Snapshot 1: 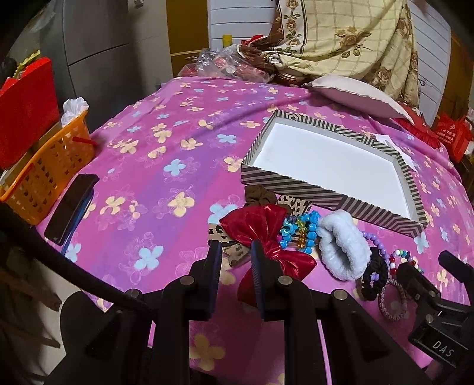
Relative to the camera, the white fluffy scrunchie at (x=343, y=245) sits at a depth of 16.4 cm.
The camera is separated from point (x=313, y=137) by 36.7 cm.
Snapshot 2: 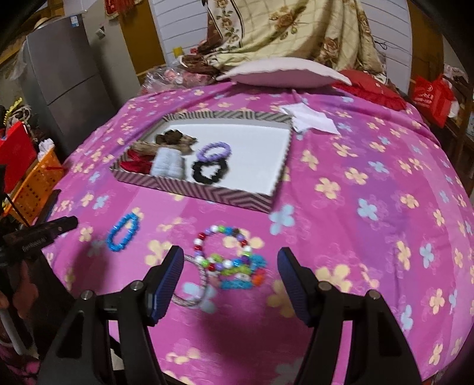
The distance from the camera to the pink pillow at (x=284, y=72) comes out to 43.5 cm.
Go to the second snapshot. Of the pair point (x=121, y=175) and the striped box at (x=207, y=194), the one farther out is point (x=121, y=175).
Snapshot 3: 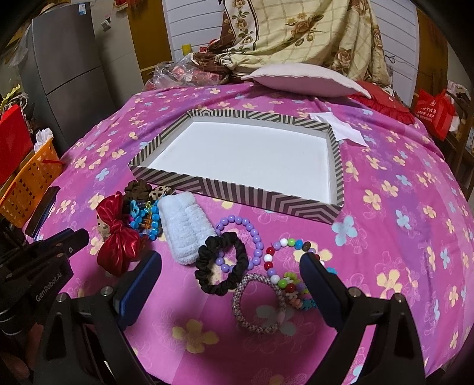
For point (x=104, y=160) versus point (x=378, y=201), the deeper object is point (x=104, y=160).
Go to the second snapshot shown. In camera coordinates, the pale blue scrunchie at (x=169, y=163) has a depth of 27.3 cm.
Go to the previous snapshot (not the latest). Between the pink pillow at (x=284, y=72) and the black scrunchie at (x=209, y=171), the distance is 42.5 cm.
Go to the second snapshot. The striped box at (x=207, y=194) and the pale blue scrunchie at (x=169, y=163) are 8.7 cm apart.
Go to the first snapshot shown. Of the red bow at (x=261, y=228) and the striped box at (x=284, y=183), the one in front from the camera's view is the red bow.
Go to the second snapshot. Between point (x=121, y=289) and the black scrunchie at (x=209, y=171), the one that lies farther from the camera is the black scrunchie at (x=209, y=171).
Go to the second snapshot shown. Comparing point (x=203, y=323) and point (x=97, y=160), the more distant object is point (x=97, y=160).
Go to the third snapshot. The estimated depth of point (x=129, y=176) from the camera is 31.5 cm.
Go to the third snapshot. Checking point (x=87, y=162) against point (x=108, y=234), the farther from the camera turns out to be point (x=87, y=162).
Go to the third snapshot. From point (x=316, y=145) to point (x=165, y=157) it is 29.9 cm.
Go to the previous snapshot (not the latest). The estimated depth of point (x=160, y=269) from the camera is 8.8 cm.
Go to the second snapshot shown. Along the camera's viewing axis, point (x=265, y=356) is 12.7 cm out.
